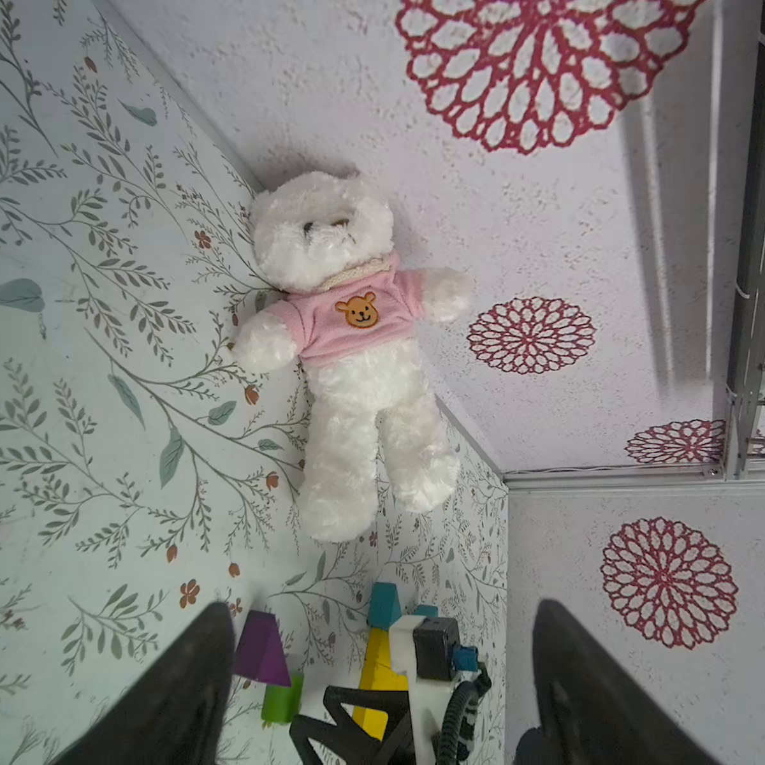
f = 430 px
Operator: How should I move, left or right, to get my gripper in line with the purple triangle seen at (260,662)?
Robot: left
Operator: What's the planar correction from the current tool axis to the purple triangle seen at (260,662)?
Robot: Left by 0.094 metres, then down by 0.225 metres.
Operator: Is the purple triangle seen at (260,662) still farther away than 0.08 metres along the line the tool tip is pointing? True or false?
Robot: True.
